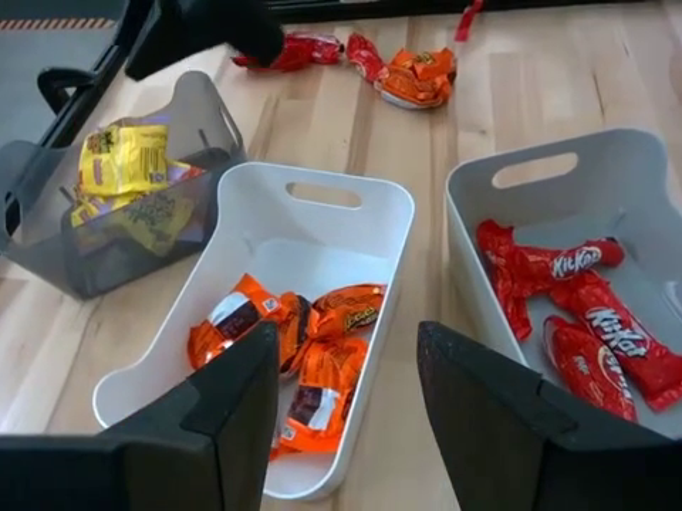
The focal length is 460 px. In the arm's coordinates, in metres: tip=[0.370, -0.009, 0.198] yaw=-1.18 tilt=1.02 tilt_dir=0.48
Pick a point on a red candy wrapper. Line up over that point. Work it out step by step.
Red candy wrapper: pixel (665, 374)
Where the gripper would land: (376, 502)
Offset right in the picture ≈ 0.171 m
Offset up in the picture ≈ 0.055 m
Picture right, in the arm's axes = (cos(yaw), sin(yaw)) = (cos(-1.18), sin(-1.18)) = (0.381, -0.925)
Picture up, in the arm's axes = (-sin(yaw), cos(yaw)) = (0.925, 0.381)
Move = offset right × picture right + offset up × picture up = 0.171 × (0.381, -0.925) + 0.055 × (0.925, 0.381) = (0.116, -0.137) m
New position = tip + move = (0.370, -0.009) + (0.116, -0.137) = (0.486, -0.146) m
Length of the move = √(0.116² + (-0.137)²) = 0.180 m
Lined up before the move (within 0.02 m)? 0.180 ≥ 0.02, so no
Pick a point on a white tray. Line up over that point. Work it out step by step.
White tray: pixel (314, 247)
Where the gripper would land: (376, 502)
Offset right in the picture ≈ -0.032 m
Offset up in the picture ≈ 0.183 m
Picture right, in the arm's axes = (cos(yaw), sin(yaw)) = (cos(-1.18), sin(-1.18)) = (0.381, -0.925)
Picture up, in the arm's axes = (-sin(yaw), cos(yaw)) = (0.925, 0.381)
Move = offset right × picture right + offset up × picture up = -0.032 × (0.381, -0.925) + 0.183 × (0.925, 0.381) = (0.157, 0.099) m
New position = tip + move = (0.370, -0.009) + (0.157, 0.099) = (0.527, 0.090) m
Length of the move = √(0.157² + 0.099²) = 0.186 m
Lined up before the move (within 0.02 m)? 0.186 ≥ 0.02, so no
